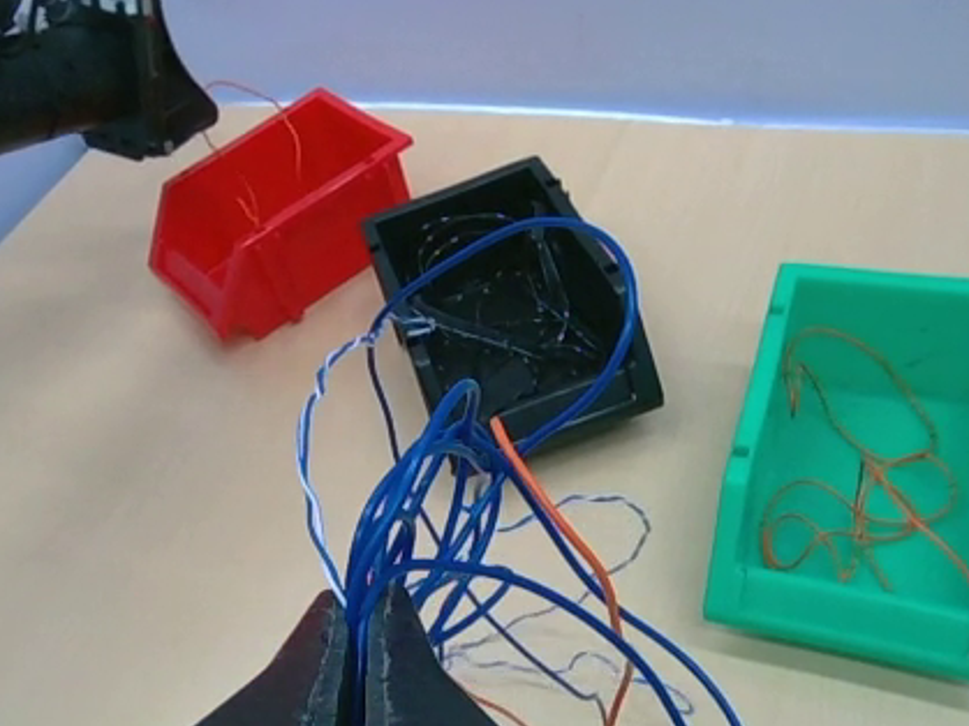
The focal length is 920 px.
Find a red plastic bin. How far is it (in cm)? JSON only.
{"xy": [257, 236], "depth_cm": 57.6}
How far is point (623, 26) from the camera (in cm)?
65.0
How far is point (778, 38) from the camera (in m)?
0.61
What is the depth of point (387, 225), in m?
0.56
